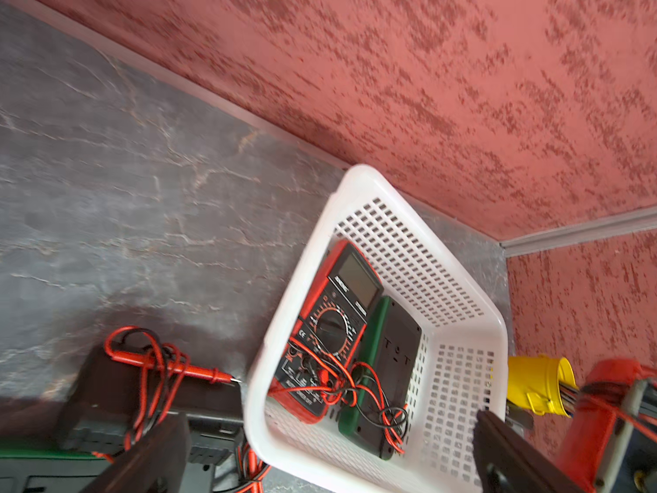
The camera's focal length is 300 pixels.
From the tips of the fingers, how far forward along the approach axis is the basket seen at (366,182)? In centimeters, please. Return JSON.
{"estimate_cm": 24.5}

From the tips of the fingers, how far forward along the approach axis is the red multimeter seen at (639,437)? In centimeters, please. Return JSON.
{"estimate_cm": 7.9}

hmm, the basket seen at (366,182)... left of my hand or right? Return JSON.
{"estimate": "right"}

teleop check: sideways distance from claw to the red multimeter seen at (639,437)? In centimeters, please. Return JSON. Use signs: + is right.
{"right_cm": 23.5}

